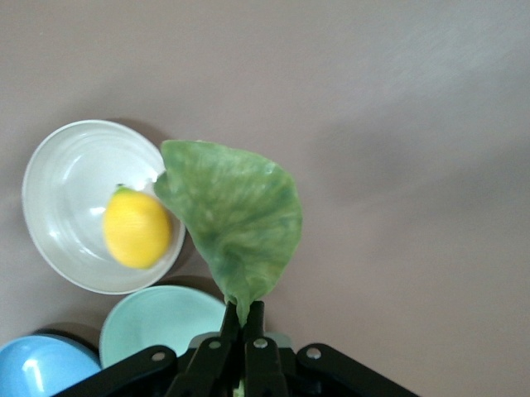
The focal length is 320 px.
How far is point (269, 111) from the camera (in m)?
0.33
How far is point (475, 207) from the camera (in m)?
0.31
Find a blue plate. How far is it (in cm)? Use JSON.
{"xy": [41, 365], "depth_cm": 43.3}
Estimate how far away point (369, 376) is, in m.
0.10
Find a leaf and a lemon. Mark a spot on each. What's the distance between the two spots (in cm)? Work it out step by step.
Leaf: at (234, 198), depth ≈ 16.1 cm
Lemon: at (137, 222), depth ≈ 30.7 cm
Offset in the image plane ≈ 11.1 cm
Depth offset = 30.7 - 16.1 = 14.6 cm
Straight-line distance = √(offset in the image plane² + depth offset²) = √(11.1² + 14.6²) = 18.3 cm
